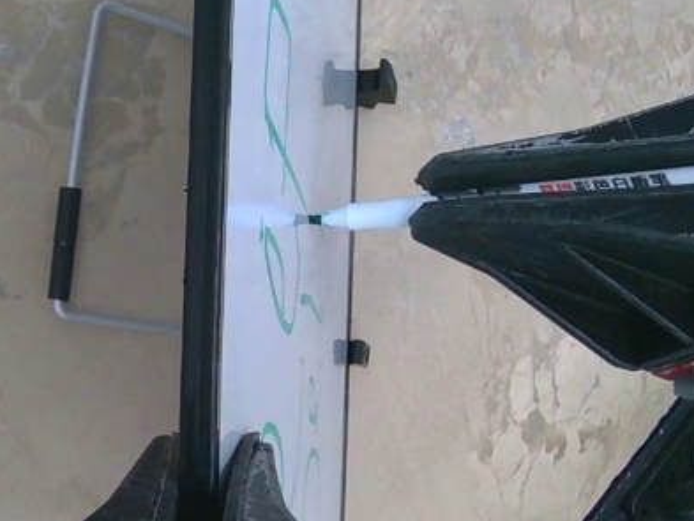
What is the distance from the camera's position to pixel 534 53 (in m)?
0.536

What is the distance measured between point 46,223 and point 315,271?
0.164 metres

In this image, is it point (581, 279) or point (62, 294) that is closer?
point (581, 279)

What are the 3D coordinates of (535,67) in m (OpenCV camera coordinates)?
(0.123, -0.127, 0.537)

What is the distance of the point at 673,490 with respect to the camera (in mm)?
582

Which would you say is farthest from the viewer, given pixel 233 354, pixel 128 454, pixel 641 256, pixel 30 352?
pixel 128 454

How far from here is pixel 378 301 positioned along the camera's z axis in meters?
0.453

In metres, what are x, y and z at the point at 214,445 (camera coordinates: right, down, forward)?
(-0.021, 0.029, 0.117)

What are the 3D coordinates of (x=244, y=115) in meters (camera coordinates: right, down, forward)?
(-0.018, -0.025, 0.134)

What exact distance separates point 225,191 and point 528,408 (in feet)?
1.437

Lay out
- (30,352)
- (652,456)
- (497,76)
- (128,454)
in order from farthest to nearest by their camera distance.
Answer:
1. (652,456)
2. (497,76)
3. (128,454)
4. (30,352)

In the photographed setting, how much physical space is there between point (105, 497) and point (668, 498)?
0.425 m

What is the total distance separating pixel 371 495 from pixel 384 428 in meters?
0.040

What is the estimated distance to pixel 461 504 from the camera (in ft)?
1.589

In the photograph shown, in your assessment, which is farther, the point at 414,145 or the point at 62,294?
the point at 414,145

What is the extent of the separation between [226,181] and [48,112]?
0.259m

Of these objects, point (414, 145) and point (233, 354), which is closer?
point (233, 354)

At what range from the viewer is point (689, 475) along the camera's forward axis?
23.19 inches

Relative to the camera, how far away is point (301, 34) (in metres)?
0.202

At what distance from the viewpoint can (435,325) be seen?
478mm

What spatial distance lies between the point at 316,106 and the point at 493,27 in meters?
0.317

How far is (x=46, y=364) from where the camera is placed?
0.339 metres

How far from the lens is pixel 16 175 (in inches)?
13.23
